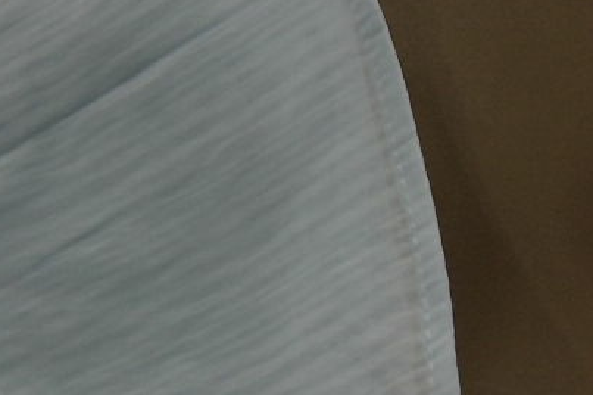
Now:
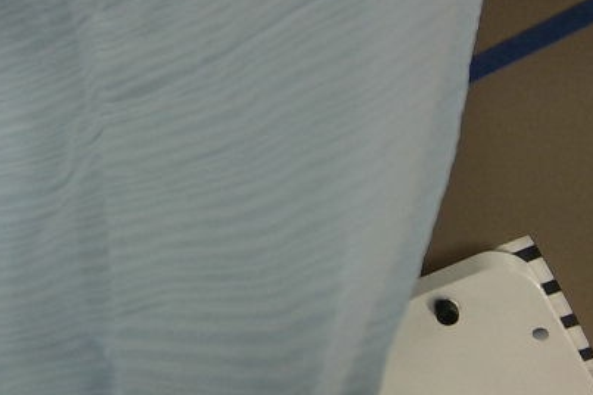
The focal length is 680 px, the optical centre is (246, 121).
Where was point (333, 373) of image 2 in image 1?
out of view
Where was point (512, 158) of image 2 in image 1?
out of view
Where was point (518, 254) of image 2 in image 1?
out of view
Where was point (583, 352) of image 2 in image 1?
out of view
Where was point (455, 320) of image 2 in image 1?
out of view
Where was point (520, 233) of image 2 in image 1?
out of view
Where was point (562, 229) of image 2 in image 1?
out of view
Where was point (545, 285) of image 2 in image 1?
out of view
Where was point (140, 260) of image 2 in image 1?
out of view
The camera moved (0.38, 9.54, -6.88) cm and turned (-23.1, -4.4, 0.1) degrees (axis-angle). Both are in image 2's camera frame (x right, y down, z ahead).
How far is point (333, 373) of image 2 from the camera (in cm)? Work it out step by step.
In image 1: out of view, so can't triangulate
Depth by eye: about 16.7 cm
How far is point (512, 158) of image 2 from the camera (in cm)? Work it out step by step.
In image 1: out of view, so can't triangulate
Depth by eye: about 28.4 cm
